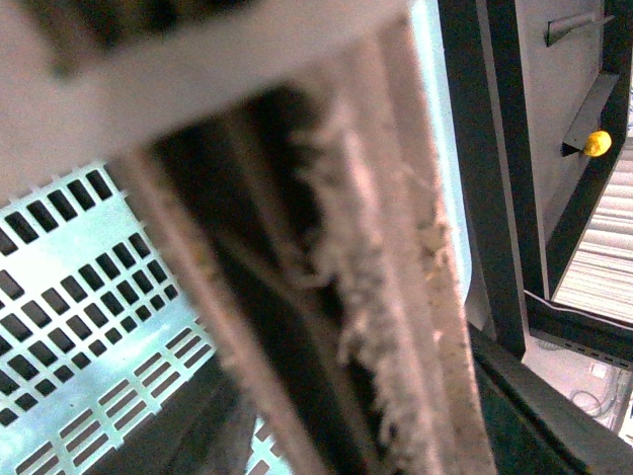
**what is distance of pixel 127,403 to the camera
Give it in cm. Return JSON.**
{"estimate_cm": 32.3}

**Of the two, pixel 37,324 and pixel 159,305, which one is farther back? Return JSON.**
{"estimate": "pixel 159,305"}

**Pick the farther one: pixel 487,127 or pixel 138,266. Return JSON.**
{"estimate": "pixel 487,127"}

